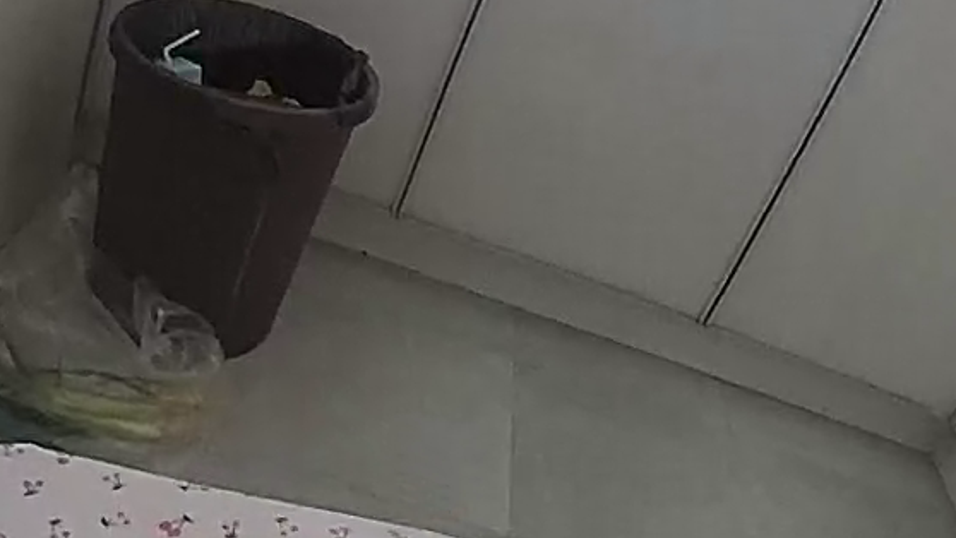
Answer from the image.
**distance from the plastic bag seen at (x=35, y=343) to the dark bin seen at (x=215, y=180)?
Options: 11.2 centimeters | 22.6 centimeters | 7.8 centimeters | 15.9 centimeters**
22.6 centimeters

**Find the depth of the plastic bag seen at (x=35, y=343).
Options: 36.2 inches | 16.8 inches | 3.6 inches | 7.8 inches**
36.2 inches

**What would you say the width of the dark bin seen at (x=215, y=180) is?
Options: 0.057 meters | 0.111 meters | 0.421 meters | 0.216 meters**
0.216 meters

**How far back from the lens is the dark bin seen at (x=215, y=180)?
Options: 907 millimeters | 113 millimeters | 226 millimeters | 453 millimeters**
907 millimeters

